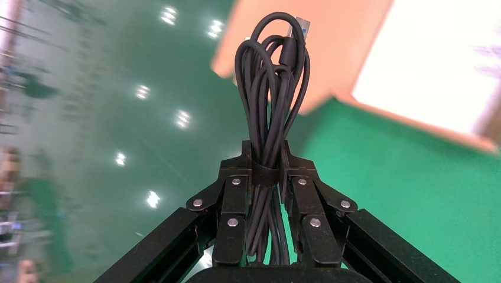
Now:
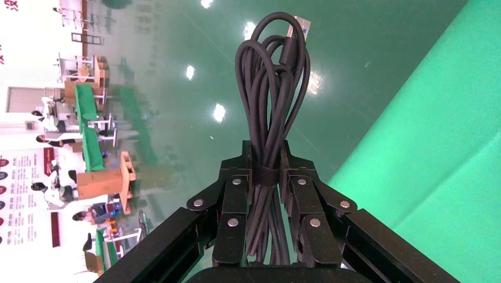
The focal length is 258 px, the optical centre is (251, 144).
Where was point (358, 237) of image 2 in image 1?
on the gripper
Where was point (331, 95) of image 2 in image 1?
hidden
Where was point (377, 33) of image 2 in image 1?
hidden
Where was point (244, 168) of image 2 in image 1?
on the gripper
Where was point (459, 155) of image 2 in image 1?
hidden
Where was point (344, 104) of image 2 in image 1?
hidden
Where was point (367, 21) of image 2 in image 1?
hidden
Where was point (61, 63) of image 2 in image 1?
out of view
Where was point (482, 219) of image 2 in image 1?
out of view
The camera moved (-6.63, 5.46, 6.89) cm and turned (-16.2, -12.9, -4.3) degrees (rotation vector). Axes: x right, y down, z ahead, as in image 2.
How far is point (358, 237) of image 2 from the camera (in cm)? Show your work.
In image 1: it moves with the camera, so can't triangulate
Depth ≈ 9.8 cm
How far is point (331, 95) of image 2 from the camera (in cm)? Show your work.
In image 1: hidden, so can't triangulate
Depth ≈ 47.3 cm
